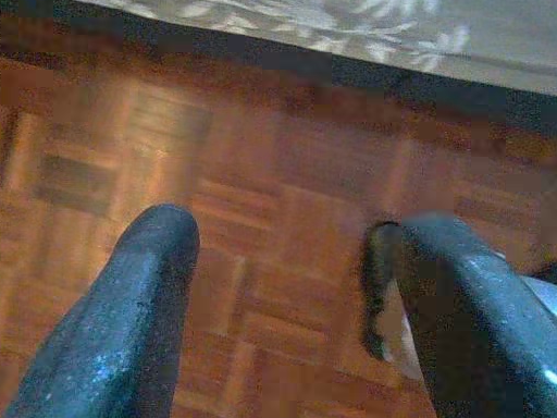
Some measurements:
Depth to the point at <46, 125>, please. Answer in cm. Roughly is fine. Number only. 66
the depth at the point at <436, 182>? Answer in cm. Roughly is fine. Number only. 65
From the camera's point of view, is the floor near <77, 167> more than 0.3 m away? yes
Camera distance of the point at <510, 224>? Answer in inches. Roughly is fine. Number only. 26
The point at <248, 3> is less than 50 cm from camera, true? yes
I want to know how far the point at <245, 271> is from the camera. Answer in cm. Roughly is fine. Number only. 67
